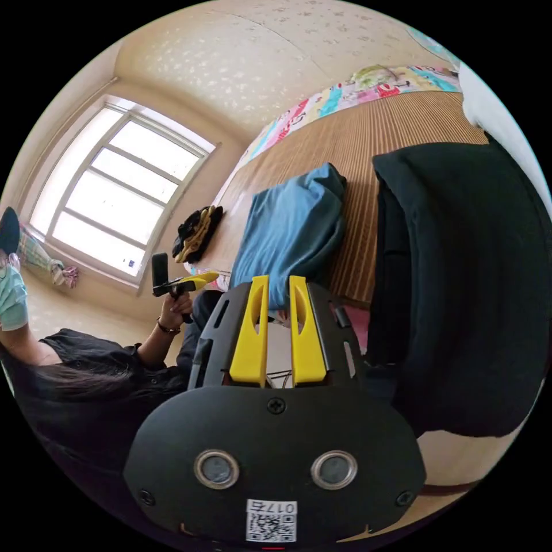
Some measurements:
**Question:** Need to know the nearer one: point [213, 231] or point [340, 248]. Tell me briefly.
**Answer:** That's point [340, 248].

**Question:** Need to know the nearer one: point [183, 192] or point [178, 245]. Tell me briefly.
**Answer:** That's point [178, 245].

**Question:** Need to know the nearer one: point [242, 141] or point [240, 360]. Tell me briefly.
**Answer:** That's point [240, 360].

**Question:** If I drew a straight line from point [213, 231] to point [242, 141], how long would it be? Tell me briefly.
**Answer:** The distance is about 166.5 centimetres.

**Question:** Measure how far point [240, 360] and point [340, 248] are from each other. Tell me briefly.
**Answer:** I get 17.2 centimetres.

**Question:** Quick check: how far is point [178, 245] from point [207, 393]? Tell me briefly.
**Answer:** It's about 75.3 centimetres.

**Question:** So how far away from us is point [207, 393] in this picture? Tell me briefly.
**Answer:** Approximately 4.6 centimetres.

